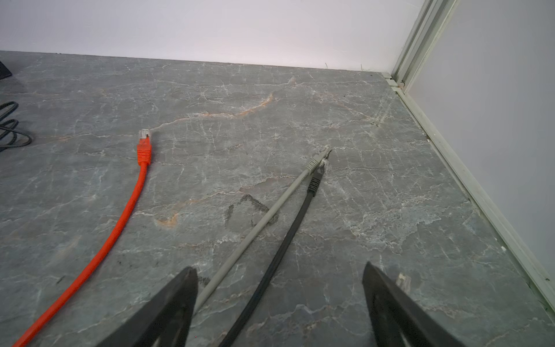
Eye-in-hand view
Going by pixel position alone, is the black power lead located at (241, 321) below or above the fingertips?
below
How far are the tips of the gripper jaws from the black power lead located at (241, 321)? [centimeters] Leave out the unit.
6.7
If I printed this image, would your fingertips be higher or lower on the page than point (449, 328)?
higher
